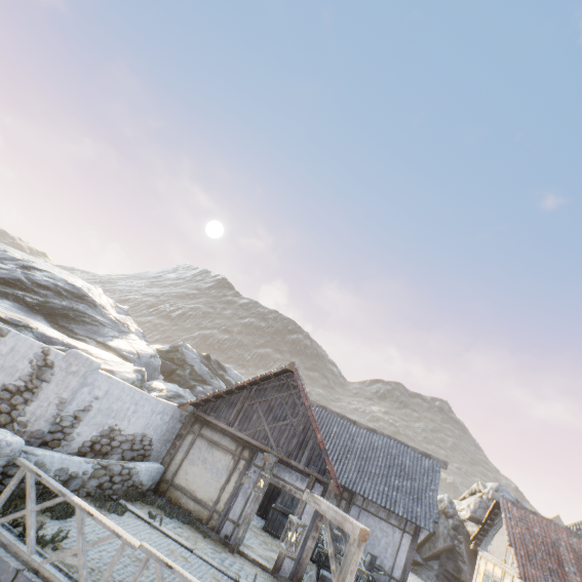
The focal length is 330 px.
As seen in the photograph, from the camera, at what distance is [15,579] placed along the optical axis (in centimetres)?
527

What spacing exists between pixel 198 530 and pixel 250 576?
233cm

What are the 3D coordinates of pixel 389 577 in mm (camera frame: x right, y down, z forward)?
(4175, 12131, 13154)

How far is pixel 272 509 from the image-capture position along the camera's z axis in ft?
45.0

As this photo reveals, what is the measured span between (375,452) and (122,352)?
1633cm

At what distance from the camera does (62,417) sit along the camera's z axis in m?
8.27

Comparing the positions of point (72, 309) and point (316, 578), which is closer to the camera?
point (316, 578)

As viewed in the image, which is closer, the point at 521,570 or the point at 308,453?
the point at 308,453

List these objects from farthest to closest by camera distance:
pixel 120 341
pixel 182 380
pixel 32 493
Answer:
pixel 182 380, pixel 120 341, pixel 32 493

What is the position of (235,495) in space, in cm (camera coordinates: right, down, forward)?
(-183, 688, 1073)

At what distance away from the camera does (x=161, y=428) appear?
37.7ft

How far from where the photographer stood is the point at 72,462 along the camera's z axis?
8282 mm

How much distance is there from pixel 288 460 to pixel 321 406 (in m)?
7.69

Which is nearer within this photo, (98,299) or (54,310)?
(54,310)

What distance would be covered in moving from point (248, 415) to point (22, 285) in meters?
16.6

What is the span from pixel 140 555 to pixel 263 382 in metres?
5.97

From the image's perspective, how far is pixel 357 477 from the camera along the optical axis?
14.7 meters

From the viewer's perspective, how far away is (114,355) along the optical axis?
64.5 feet

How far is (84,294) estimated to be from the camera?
76.5 ft

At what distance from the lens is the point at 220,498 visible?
10.8 m

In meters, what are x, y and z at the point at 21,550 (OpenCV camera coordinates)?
(-4.55, 4.41, 5.51)

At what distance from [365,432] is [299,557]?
8362 mm

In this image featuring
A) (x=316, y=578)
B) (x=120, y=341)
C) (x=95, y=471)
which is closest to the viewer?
(x=95, y=471)
